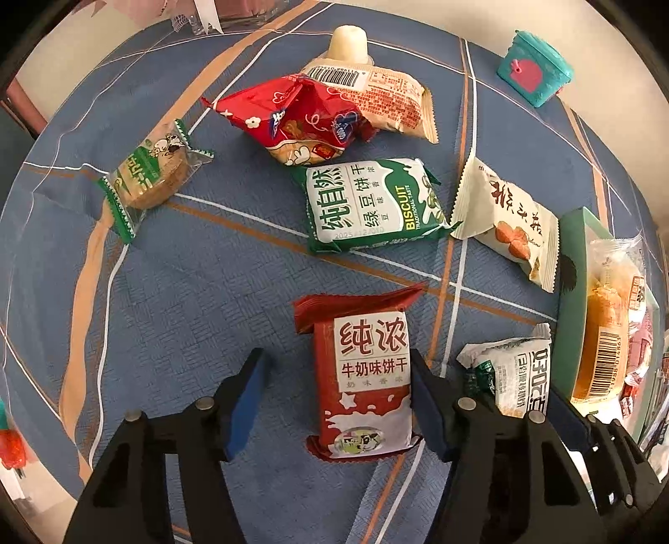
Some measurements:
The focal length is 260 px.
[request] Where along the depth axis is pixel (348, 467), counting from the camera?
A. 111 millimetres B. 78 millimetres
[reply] A
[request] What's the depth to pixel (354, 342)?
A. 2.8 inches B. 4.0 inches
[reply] B
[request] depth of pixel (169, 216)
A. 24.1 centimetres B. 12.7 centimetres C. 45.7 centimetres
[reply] B
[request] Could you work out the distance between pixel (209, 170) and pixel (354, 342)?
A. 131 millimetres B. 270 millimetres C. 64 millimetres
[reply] A
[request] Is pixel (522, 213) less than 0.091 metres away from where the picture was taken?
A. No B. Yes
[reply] A
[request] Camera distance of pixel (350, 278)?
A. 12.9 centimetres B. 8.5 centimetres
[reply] A
